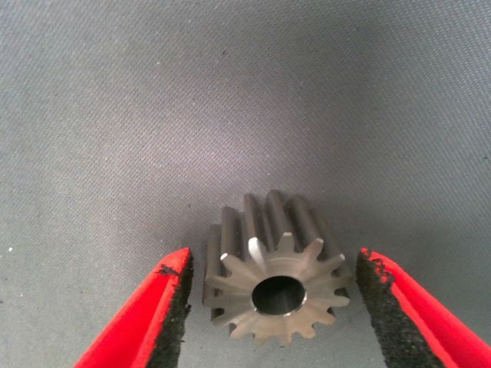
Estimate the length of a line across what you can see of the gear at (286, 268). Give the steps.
Real size ≈ 4.0 cm
Endpoints: (207, 261), (350, 275)
Size in the image = √((350 − 207)² + (275 − 261)²) = 144 px
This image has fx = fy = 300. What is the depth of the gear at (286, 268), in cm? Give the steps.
Distance from the camera = focal length × real size ÷ size in the image = 300 × 4.0 ÷ 144 = 8.3 cm
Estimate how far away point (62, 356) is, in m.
0.12
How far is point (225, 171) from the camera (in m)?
0.09
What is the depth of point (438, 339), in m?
0.06
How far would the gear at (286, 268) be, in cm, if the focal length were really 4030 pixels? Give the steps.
Distance from the camera = focal length × real size ÷ size in the image = 4030 × 4.0 ÷ 144 = 111.9 cm
